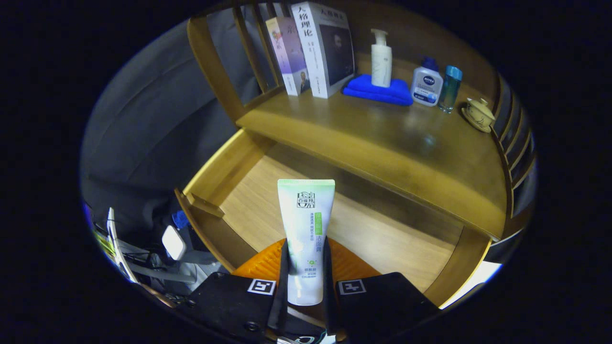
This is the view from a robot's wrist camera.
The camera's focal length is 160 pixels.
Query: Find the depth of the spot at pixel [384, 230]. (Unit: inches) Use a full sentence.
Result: The range from the camera to the spot at pixel [384, 230] is 9.2 inches.
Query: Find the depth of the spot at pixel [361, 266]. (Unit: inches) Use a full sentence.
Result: The range from the camera to the spot at pixel [361, 266] is 3.3 inches.
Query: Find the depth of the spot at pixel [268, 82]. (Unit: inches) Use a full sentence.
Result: The range from the camera to the spot at pixel [268, 82] is 10.7 inches.
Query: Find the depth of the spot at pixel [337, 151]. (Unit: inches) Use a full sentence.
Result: The range from the camera to the spot at pixel [337, 151] is 7.2 inches.
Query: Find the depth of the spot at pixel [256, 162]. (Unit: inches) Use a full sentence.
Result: The range from the camera to the spot at pixel [256, 162] is 13.8 inches.
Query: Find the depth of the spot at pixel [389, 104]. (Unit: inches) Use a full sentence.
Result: The range from the camera to the spot at pixel [389, 104] is 9.0 inches.
